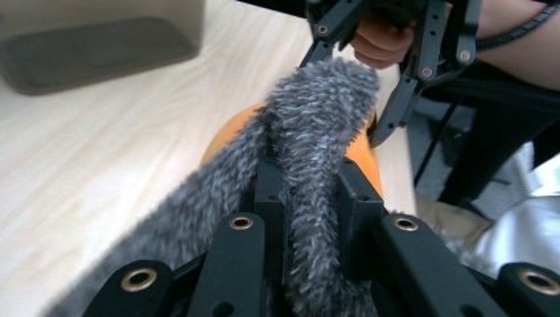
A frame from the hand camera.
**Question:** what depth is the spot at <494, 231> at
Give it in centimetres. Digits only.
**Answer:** 32.5

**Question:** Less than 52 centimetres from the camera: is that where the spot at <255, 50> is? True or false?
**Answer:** True

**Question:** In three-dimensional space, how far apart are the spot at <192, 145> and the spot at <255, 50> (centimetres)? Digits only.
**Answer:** 19.3

